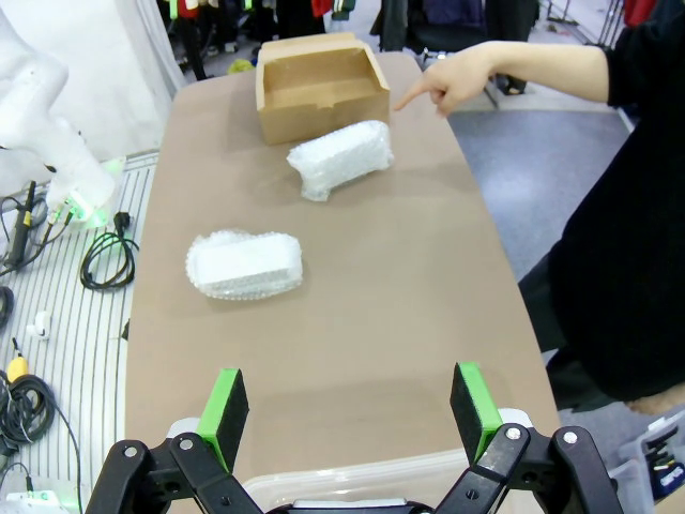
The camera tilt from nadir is 32 degrees.
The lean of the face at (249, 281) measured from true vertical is 1 degree.
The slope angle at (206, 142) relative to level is 0 degrees.
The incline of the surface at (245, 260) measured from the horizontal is 13 degrees.
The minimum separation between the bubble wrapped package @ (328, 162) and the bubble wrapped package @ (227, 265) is 13 cm.
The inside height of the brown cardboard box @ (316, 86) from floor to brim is 9 cm.
